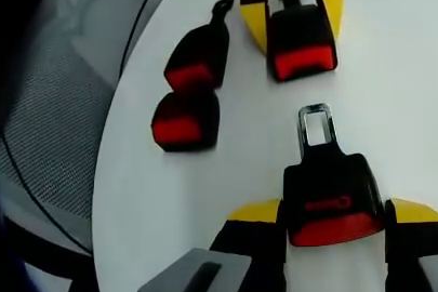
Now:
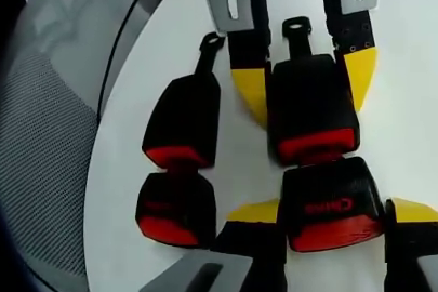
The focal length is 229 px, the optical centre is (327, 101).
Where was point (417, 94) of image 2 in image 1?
[391, 34]
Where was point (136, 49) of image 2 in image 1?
[153, 20]
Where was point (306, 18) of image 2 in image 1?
out of view
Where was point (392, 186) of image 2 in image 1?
[365, 97]
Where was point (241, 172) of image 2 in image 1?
[242, 91]
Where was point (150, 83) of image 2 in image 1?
[168, 42]
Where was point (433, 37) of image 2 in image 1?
out of view
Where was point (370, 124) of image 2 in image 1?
[348, 53]
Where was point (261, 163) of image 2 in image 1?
[258, 83]
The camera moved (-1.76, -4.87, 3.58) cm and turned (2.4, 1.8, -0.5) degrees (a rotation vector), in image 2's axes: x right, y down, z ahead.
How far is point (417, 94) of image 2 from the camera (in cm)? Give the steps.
Same point in image 1: (391, 34)
Lens distortion: too large to triangulate
Depth by eye ≈ 17.2 cm
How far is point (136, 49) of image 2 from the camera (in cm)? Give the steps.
Same point in image 1: (153, 20)
Lens distortion: too large to triangulate
Depth by eye ≈ 23.8 cm
